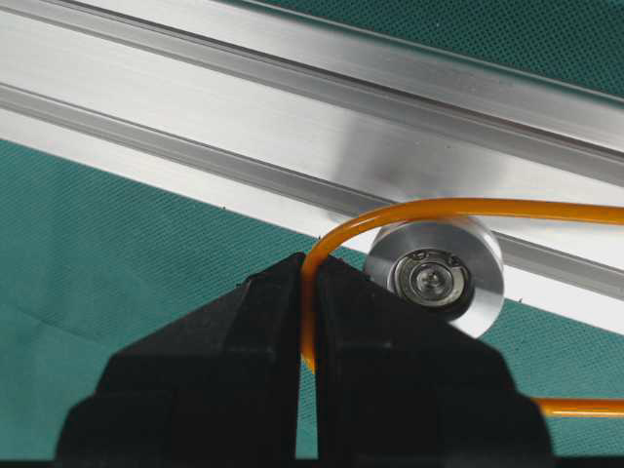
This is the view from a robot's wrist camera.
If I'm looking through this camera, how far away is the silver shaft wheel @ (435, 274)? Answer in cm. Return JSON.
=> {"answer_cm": 15.1}
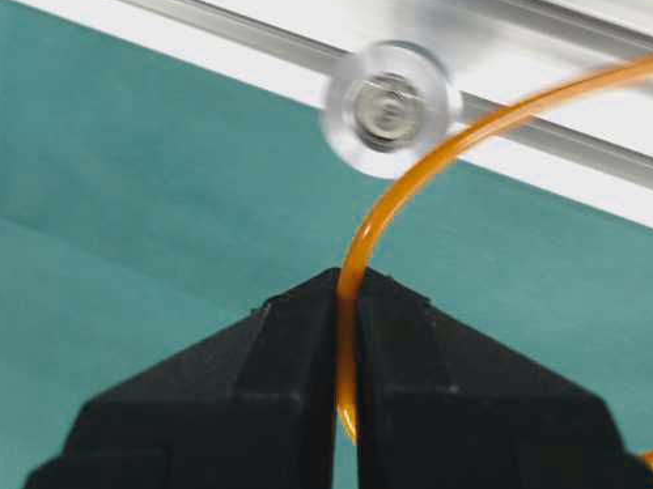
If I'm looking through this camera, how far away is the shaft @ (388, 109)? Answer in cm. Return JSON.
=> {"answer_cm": 21.1}
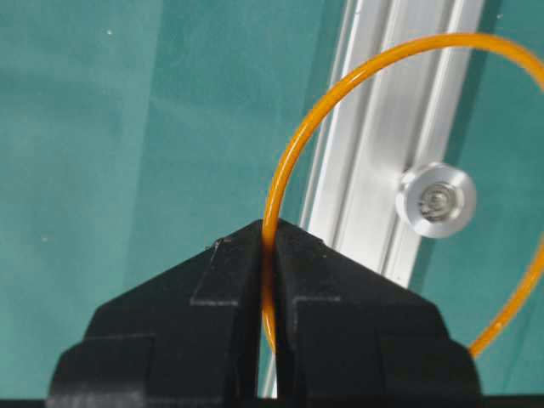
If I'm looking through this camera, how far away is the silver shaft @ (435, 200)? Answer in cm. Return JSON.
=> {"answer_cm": 24.1}
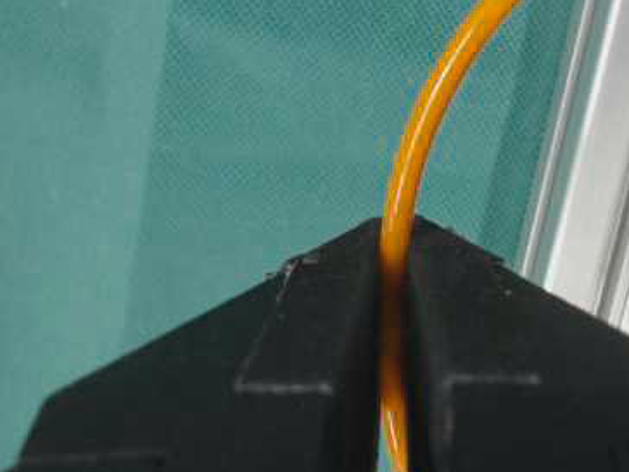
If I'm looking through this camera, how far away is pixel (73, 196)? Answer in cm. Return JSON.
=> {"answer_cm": 26.4}
